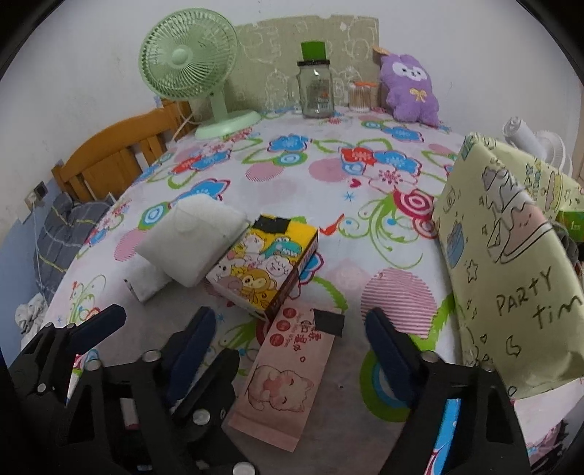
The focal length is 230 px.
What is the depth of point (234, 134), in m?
0.44
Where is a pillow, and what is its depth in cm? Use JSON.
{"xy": [190, 241], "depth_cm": 17.0}
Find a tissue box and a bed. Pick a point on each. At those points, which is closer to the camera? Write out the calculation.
Tissue box: at (263, 270), depth ≈ 14.7 cm
Bed: at (329, 205), depth ≈ 22.3 cm
Compare the depths: 14.7 < 22.3
Answer: tissue box
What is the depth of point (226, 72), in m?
0.33
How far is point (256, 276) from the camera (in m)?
0.14
